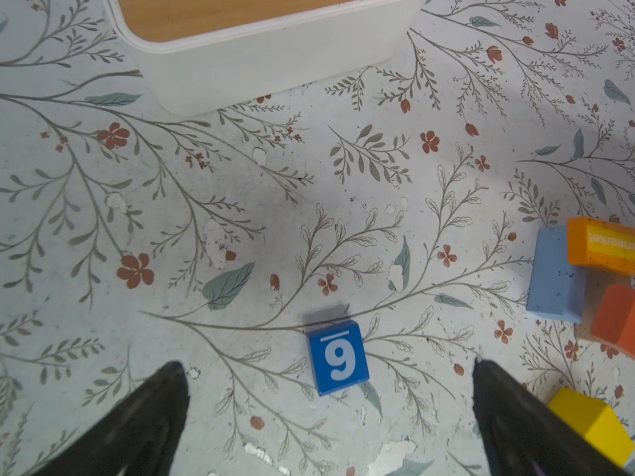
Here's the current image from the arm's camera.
Prompt: What is the true 3D distance from the small yellow block at (588, 415) to the light blue block at (558, 280)? Use cm.
Response: roughly 7.5 cm

Prompt: Compute the real length of the light blue block at (558, 280). Use cm.
Response: I'd put the light blue block at (558, 280) at 5.6 cm.

Prompt: How far back from the lens is the light blue block at (558, 280)? Use cm.
Response: 20.3 cm from the camera.

